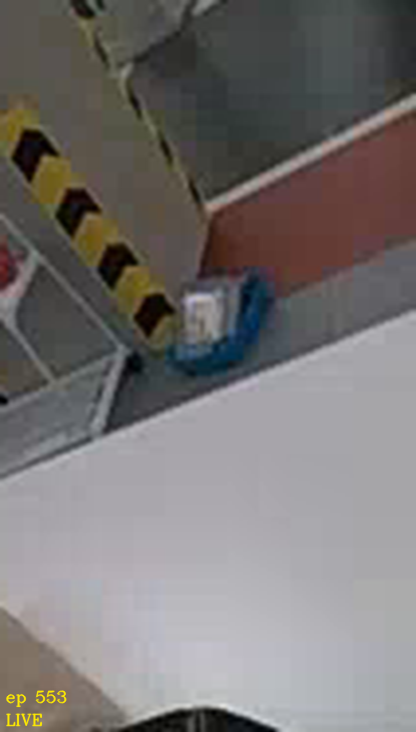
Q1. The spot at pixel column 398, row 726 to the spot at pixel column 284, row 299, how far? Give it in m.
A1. 2.14 meters.

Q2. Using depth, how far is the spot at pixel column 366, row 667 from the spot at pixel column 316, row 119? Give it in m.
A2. 3.28 meters.

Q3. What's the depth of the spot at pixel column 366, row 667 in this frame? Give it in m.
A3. 0.36 meters.

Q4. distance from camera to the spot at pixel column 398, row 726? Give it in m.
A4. 0.33 meters.

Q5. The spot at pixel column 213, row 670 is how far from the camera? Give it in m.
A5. 0.40 meters.

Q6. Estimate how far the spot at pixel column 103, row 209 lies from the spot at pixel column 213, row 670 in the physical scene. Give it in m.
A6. 2.09 meters.

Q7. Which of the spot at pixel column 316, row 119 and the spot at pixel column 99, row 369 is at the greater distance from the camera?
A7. The spot at pixel column 316, row 119.

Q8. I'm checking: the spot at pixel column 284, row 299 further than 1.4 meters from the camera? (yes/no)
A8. Yes.

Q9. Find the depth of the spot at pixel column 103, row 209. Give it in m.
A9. 2.39 meters.

